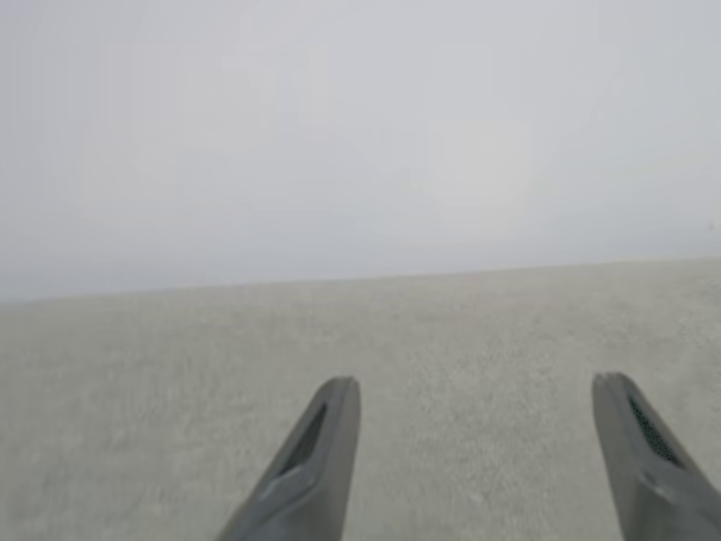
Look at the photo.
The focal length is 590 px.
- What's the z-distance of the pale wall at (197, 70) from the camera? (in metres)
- Depth: 0.418 m.
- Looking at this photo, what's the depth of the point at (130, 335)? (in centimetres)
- Looks like 29.5 cm.
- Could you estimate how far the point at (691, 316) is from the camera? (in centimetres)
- That's 31.2 cm.
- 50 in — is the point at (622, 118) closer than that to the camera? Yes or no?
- Yes.
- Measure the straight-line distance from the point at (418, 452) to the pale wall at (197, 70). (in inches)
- About 12.1 in apart.
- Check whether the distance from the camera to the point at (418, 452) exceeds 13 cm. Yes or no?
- Yes.
